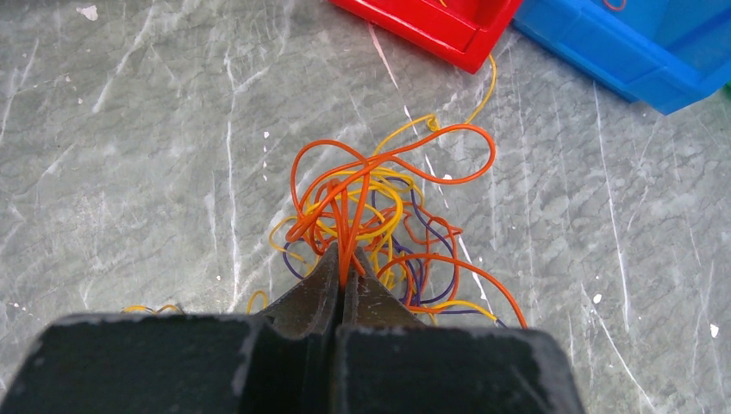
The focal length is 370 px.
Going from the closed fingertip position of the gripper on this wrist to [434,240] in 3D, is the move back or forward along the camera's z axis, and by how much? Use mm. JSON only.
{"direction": "forward", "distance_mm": 103}

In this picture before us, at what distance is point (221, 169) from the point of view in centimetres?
23.3

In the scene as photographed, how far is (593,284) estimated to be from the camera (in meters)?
0.273

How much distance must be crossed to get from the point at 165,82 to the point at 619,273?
1.148 feet

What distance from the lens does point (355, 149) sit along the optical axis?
0.256 meters

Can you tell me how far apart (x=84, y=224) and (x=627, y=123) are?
1.333 ft

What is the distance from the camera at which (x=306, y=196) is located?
0.237 metres

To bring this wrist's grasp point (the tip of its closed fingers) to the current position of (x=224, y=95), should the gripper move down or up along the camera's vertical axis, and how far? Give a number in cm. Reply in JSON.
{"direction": "up", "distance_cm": 9.2}

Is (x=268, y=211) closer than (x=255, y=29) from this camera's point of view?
Yes

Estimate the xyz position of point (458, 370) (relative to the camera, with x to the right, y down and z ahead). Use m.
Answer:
(0.008, 0.014, 0.031)

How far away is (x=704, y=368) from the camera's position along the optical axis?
27.8 cm

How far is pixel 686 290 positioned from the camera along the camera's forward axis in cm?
29.0

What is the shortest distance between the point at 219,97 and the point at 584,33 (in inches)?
10.27

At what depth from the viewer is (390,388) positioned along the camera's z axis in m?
0.031

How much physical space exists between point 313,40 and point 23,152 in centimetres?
19.0

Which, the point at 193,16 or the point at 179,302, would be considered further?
the point at 193,16

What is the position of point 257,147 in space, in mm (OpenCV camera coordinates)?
(-70, -40, 241)

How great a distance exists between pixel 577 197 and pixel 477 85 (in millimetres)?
116

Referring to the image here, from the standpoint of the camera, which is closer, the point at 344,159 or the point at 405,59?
the point at 344,159

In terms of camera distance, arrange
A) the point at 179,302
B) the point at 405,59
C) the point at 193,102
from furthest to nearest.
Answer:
the point at 405,59 > the point at 193,102 > the point at 179,302

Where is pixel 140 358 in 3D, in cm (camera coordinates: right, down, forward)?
(-1.9, 1.3, 3.2)

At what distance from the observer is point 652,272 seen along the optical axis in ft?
0.942

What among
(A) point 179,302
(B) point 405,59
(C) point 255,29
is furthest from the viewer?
(B) point 405,59

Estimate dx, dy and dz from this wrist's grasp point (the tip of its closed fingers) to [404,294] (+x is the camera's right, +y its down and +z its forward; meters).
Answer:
(0.032, 0.037, 0.088)

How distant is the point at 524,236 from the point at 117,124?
0.919 ft

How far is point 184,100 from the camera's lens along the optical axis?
9.34 inches

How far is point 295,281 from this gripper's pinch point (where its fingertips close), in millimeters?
91
